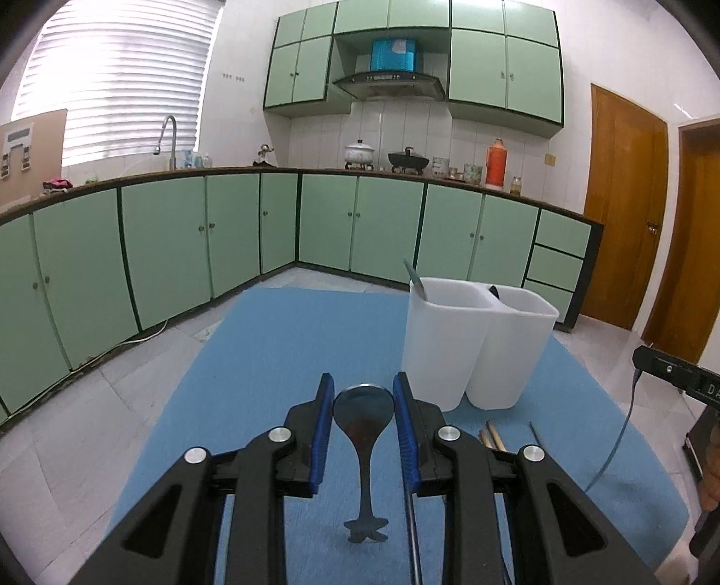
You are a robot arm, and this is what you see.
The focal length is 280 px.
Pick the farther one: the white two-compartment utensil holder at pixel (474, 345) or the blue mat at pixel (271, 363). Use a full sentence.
Of the white two-compartment utensil holder at pixel (474, 345) and the blue mat at pixel (271, 363), the one sitting further away is the blue mat.
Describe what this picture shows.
A gripper holds a dark spoon upright over a blue surface with a white two-part utensil holder on it, in a kitchen with pale green cabinets.
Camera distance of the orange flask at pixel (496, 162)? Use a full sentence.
Along the camera's viewing axis, the orange flask at pixel (496, 162) is 1448 millimetres out.
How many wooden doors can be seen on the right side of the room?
Two doors
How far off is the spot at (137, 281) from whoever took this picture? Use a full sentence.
The spot at (137, 281) sits 989 millimetres from the camera.
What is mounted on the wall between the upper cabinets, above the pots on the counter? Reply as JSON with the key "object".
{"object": "range hood"}
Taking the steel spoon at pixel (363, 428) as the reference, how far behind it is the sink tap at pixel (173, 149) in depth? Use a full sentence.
Taking the steel spoon at pixel (363, 428) as the reference, the sink tap at pixel (173, 149) is farther away by 1172 millimetres.
